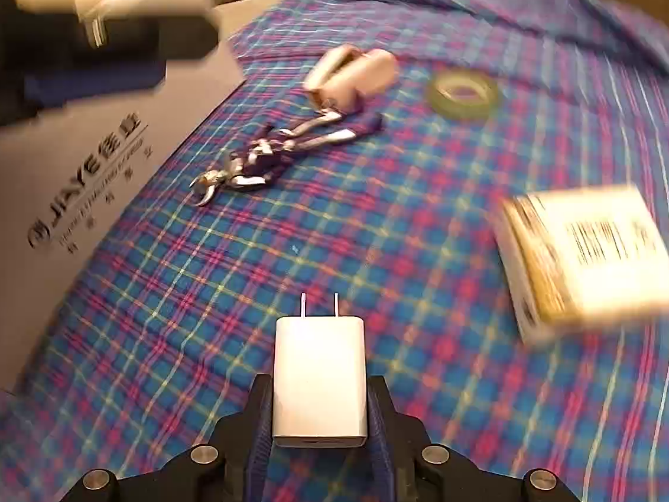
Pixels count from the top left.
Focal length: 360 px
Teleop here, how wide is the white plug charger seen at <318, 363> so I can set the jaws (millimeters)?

About 30 mm

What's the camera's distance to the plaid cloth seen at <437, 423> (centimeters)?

About 11.9 cm

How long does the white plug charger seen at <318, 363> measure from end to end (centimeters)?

About 4.3 cm

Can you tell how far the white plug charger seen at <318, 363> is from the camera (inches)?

About 4.5 in

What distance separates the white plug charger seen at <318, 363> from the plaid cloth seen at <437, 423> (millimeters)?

About 48 mm

